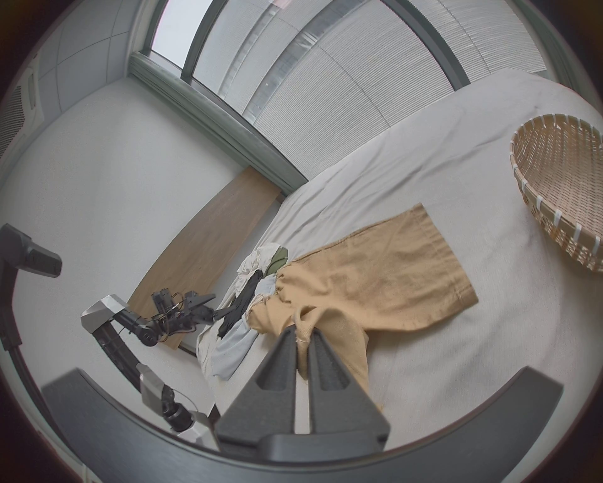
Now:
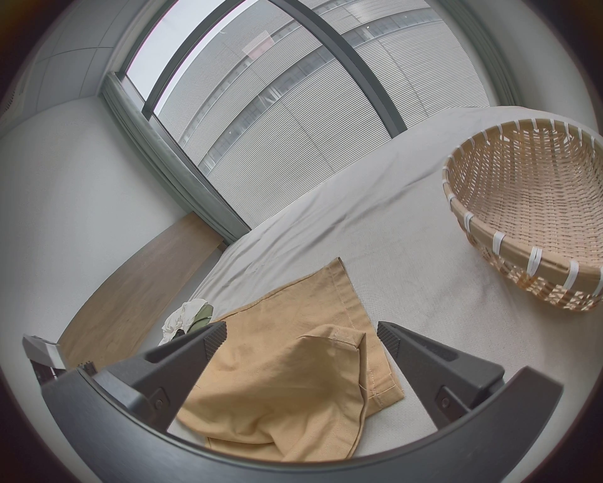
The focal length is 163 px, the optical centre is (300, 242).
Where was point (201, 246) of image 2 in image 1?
[261, 197]
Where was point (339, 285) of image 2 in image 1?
[424, 225]
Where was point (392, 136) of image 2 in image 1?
[454, 87]
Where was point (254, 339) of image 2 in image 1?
[346, 269]
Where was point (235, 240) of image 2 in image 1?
[293, 190]
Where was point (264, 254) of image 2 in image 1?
[336, 200]
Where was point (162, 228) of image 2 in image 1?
[223, 184]
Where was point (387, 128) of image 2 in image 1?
[449, 78]
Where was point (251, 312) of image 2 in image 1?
[336, 249]
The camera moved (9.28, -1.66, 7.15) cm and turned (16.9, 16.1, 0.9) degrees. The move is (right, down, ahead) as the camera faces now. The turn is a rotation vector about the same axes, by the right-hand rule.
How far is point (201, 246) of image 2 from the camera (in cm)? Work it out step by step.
In image 1: (261, 197)
Lens distortion: too large to triangulate
Estimated depth ≈ 120.7 cm
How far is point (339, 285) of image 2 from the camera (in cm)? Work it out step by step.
In image 1: (424, 225)
Lens distortion: too large to triangulate
Estimated depth ≈ 24.7 cm
